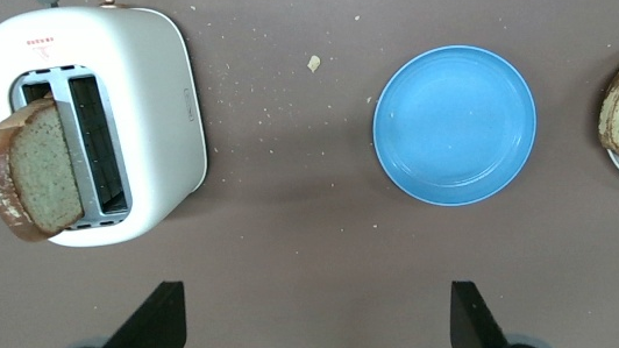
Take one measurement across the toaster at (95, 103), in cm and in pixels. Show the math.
Actual span ≈ 21.6 cm
Endpoints: (75, 7), (124, 240)
Apparent span = sqrt((124 - 75)^2 + (240 - 7)^2) = 238 px
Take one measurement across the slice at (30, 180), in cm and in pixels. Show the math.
Actual span ≈ 10.3 cm
Endpoints: (13, 114), (45, 237)
Apparent span = sqrt((45 - 13)^2 + (237 - 114)^2) = 127 px
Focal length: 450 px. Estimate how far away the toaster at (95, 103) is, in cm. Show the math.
Distance = focal length * actual span / apparent span = 450 * 21.6 / 238 = 40.8 cm
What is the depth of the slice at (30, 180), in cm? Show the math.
Distance = focal length * actual span / apparent span = 450 * 10.3 / 127 = 36.5 cm
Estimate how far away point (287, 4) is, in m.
0.54
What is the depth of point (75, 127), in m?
0.41
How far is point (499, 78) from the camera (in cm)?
54.7
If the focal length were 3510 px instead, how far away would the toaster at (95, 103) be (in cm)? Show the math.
Distance = focal length * actual span / apparent span = 3510 * 21.6 / 238 = 318.6 cm
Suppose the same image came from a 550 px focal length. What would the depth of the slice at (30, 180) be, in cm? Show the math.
Distance = focal length * actual span / apparent span = 550 * 10.3 / 127 = 44.6 cm
